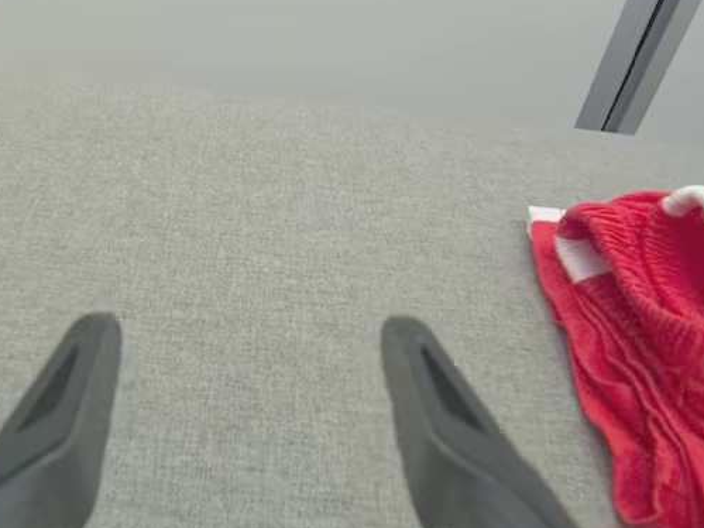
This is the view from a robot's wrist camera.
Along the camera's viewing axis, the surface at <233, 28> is 25.9 inches out.
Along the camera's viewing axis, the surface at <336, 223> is 10.8 inches out.
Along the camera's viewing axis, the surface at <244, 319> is 8.7 inches out.
